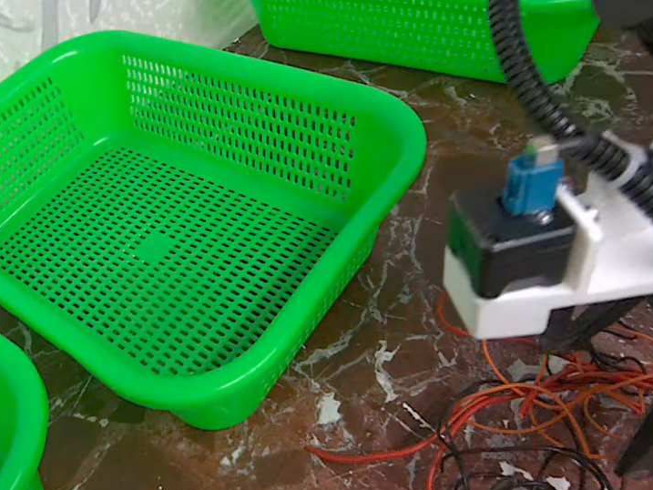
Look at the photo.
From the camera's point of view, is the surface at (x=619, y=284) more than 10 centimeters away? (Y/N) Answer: Y
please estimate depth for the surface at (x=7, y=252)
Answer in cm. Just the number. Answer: 49.8
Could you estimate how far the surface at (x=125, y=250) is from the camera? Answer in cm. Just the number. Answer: 48.8
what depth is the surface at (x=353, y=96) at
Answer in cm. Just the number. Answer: 44.6
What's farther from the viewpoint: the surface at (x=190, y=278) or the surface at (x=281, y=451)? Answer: surface at (x=190, y=278)
